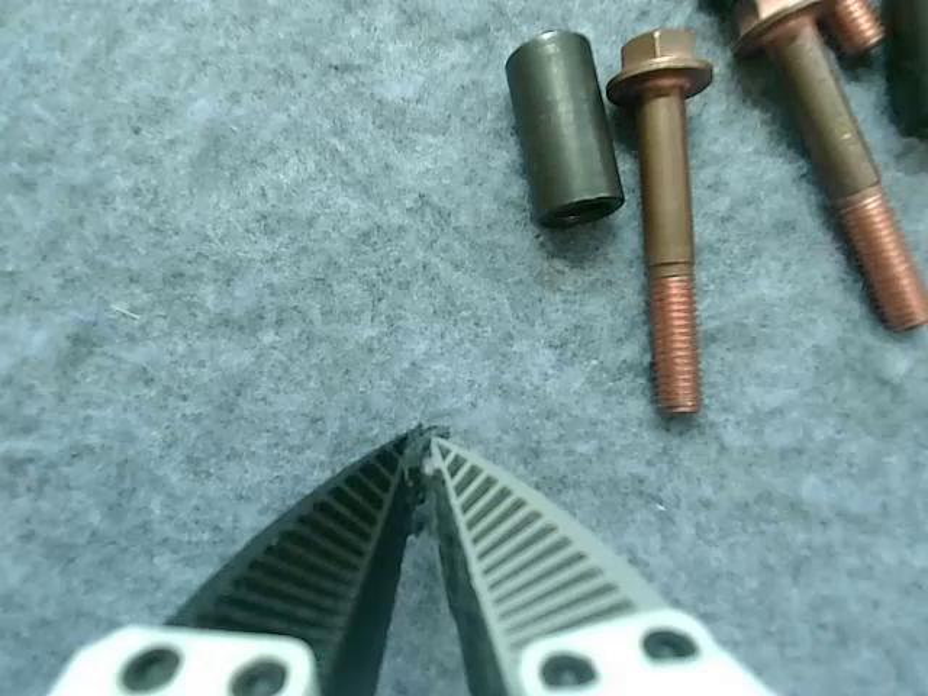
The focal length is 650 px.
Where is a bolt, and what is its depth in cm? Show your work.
Position in the image: (664, 219)
Endpoints: (651, 338), (660, 29)
Span in pixels = sqrt((660 - 651)^2 + (338 - 29)^2) = 309 px
Actual span ≈ 5.9 cm
Distance = focal length * actual span / span in pixels = 650 * 5.9 / 309 = 12.4 cm
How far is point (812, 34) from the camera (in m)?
0.127
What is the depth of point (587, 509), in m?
0.132
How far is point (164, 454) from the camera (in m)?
0.136
